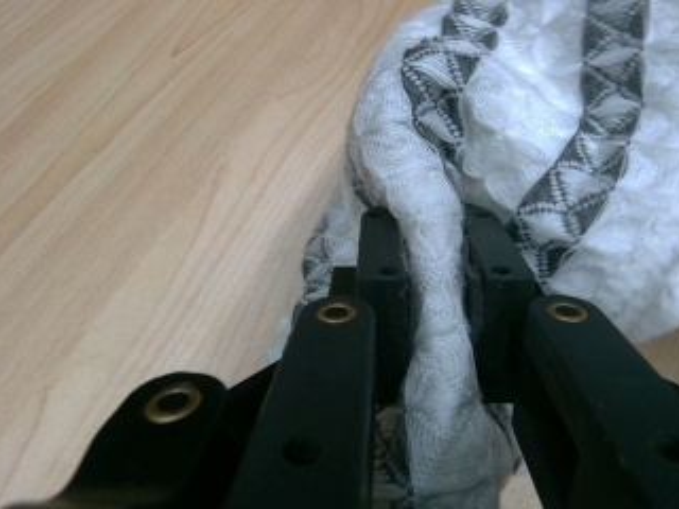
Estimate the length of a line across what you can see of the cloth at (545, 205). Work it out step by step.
Real span ≈ 11.0 cm
Endpoints: (388, 40), (666, 332)
Apparent span = sqrt((666 - 388)^2 + (332 - 40)^2) = 403 px
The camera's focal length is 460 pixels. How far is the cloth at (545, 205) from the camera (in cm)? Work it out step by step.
Depth = focal length * real span / apparent span = 460 * 11.0 / 403 = 12.6 cm
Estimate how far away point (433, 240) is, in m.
0.099
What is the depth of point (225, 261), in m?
0.195
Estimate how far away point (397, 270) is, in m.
0.086
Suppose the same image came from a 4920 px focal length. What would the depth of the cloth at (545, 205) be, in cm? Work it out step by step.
Depth = focal length * real span / apparent span = 4920 * 11.0 / 403 = 134.3 cm
